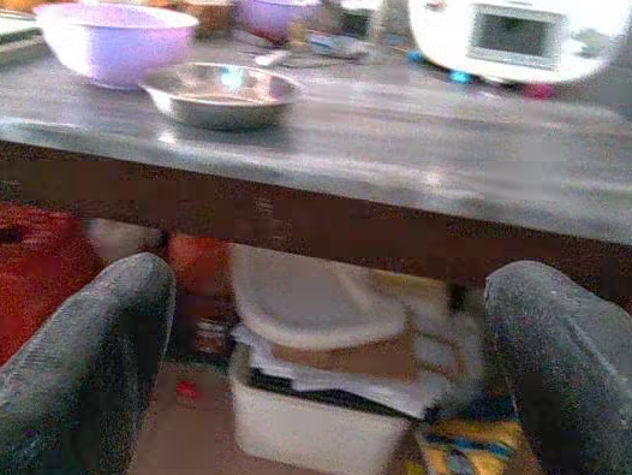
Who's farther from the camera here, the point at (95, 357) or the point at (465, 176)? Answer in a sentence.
My answer is the point at (465, 176).
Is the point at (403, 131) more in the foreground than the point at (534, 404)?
no
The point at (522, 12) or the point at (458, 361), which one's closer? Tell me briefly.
Going with the point at (522, 12).
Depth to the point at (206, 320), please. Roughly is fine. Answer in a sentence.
The depth is 42 inches.
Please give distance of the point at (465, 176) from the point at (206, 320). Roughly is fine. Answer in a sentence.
It comes to 32 inches.
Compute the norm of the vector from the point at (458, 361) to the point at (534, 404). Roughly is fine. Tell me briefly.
Looks like 33 inches.
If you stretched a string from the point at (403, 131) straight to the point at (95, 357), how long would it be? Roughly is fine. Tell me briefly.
Approximately 17 inches.
